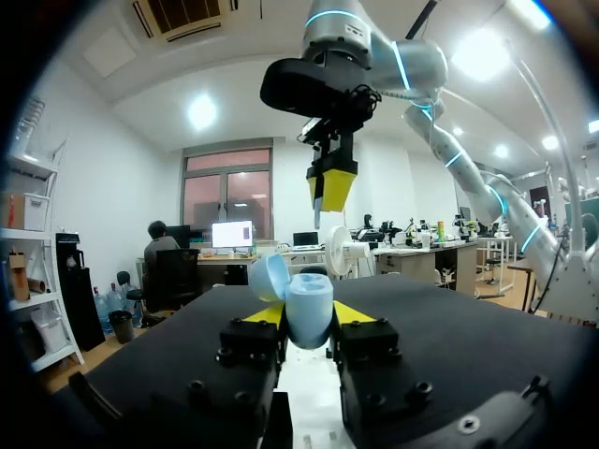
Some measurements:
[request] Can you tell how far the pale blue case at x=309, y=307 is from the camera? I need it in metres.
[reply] 0.10 m
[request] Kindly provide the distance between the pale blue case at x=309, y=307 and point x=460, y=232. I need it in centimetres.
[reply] 203 cm
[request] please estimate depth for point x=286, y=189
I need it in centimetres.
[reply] 281 cm
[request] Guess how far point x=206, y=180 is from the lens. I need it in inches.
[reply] 113 in
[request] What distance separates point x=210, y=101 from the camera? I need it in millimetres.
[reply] 1723 mm
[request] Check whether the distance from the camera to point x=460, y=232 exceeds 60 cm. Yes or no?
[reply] yes
